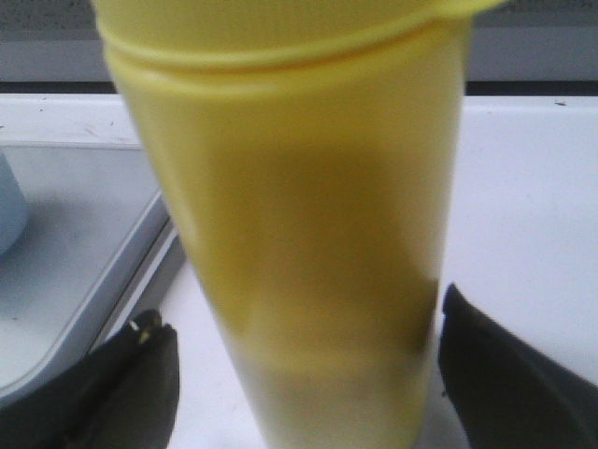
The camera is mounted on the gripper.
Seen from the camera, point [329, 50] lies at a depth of 64 millimeters.
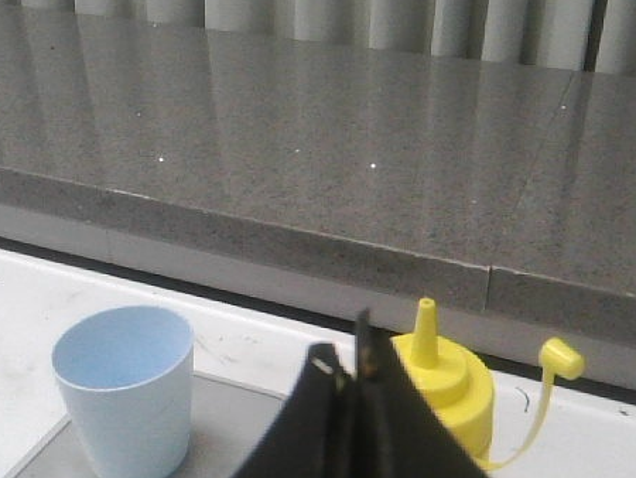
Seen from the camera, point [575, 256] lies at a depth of 533 millimeters.
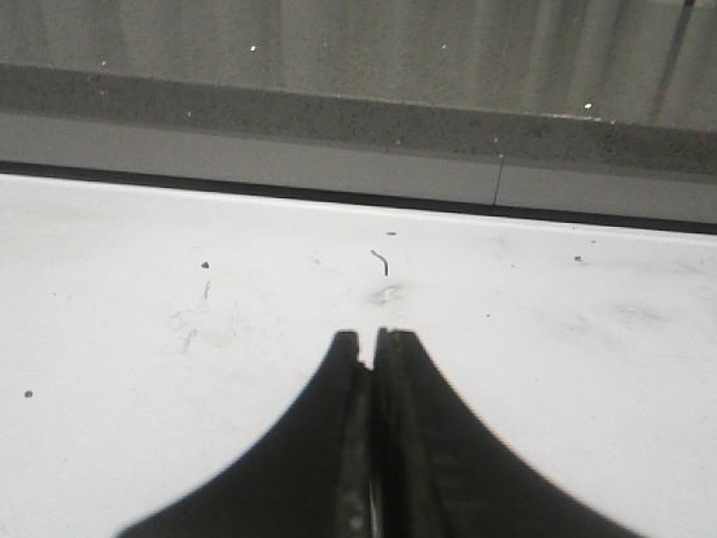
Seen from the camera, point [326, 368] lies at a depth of 110 millimeters.
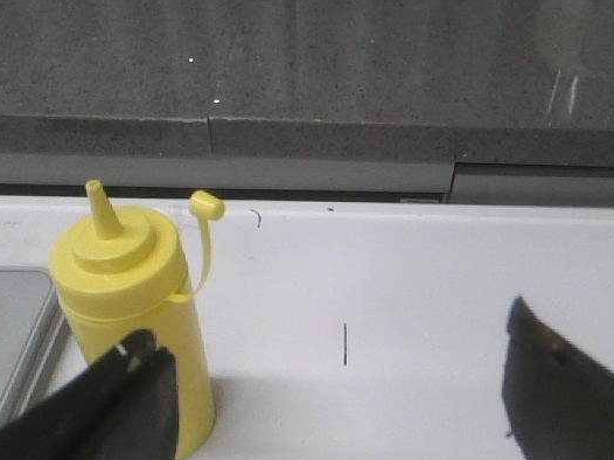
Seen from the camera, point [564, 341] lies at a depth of 100 millimeters.
